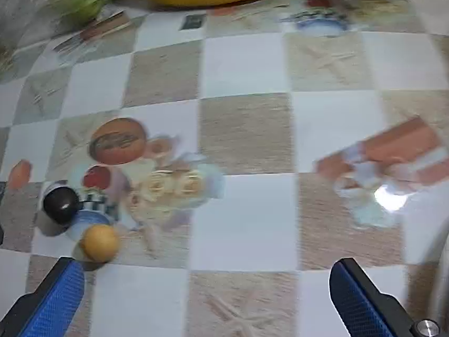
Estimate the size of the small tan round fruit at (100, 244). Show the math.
Actual size ≈ 2.5 cm
Edges: (90, 226), (110, 260)
Size in pixels = √((110 − 90)² + (260 − 226)²) = 39 px
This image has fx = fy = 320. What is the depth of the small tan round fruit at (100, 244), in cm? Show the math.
Distance = focal length × actual size ÷ size in pixels = 320 × 2.5 ÷ 39 = 20.5 cm
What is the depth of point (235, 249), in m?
0.190
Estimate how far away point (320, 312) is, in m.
0.163
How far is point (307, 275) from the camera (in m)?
0.174
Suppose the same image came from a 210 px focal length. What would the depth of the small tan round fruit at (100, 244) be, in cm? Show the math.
Distance = focal length × actual size ÷ size in pixels = 210 × 2.5 ÷ 39 = 13.5 cm
